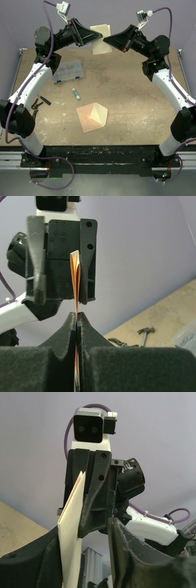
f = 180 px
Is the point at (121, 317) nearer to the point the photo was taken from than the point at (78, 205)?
no

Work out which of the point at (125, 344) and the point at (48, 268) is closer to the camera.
the point at (48, 268)

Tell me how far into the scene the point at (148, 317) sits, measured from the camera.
31.0 inches

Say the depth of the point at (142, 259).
30.9 inches

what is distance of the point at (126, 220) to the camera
27.9 inches

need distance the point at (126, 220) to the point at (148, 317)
16.1 inches

